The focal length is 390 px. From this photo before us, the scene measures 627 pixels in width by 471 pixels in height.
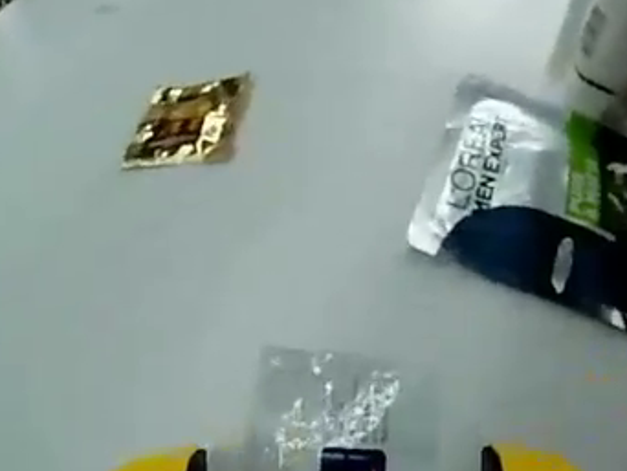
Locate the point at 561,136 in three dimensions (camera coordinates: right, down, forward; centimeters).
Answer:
(12.7, -5.6, 16.8)

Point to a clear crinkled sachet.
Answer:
(334, 438)

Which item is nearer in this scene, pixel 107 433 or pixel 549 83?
pixel 107 433

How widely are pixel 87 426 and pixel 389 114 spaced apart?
198 millimetres

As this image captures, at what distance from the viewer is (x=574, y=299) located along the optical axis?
0.13 meters

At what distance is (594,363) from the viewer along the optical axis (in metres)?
0.12

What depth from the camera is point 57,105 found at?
0.24 m

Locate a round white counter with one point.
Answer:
(35, 257)

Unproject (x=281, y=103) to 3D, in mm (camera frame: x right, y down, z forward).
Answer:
(-17, -70, 197)

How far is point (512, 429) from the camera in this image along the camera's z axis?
0.11 metres

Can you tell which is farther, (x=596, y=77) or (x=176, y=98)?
(x=176, y=98)

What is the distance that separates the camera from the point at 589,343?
120mm

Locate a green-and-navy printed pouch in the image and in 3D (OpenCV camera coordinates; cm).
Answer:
(567, 226), at (11.0, -0.7, 14.3)

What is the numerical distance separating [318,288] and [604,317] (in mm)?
119

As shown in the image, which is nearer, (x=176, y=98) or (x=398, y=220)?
(x=398, y=220)

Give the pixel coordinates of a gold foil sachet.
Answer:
[187, 123]

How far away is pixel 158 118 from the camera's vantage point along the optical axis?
8.08 inches

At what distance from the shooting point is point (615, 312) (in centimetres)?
12.3

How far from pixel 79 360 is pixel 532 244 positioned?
19.8 cm

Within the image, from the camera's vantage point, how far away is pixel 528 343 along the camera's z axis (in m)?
0.12

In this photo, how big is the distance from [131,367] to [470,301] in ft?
0.44
